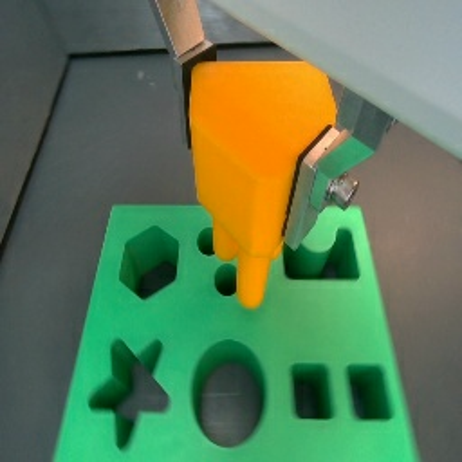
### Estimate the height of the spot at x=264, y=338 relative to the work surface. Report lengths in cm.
Its height is 5cm.

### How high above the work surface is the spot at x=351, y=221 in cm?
Its height is 5cm.

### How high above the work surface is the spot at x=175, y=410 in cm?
It's 5cm up.

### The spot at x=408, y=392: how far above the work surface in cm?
It's 0cm up.

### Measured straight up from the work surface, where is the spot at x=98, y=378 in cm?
Its height is 5cm.

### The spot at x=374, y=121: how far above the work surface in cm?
Its height is 20cm.

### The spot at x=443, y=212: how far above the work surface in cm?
Its height is 0cm.

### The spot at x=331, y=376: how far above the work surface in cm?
It's 5cm up.

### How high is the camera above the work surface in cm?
It's 26cm up.

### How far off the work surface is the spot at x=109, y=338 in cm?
It's 5cm up.

